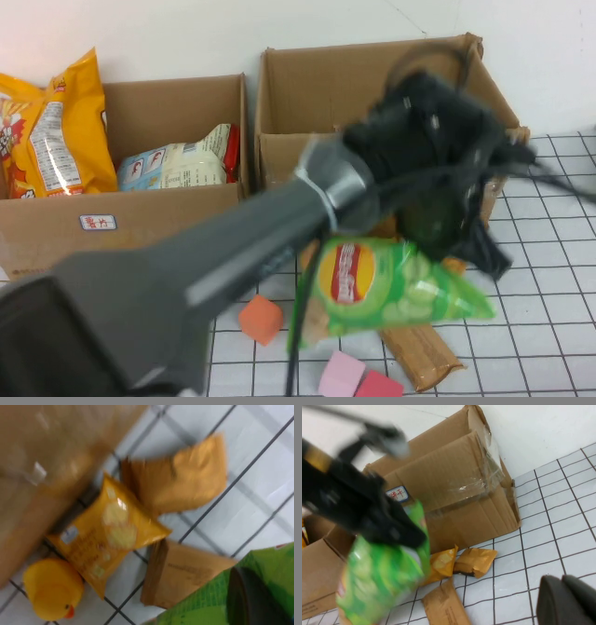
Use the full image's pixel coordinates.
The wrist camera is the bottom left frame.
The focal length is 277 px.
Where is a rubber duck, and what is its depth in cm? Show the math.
Position in the image: (52, 595)
Edge pixels: (27, 596), (82, 581)
Span in the image = √((82 - 27)² + (596 - 581)²) = 57 px
True span ≈ 4.6 cm
Distance from the camera = focal length × true span / span in the image = 277 × 4.6 / 57 = 22.4 cm
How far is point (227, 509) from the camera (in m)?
0.235
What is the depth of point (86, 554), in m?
0.225
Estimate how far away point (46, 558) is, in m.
0.250
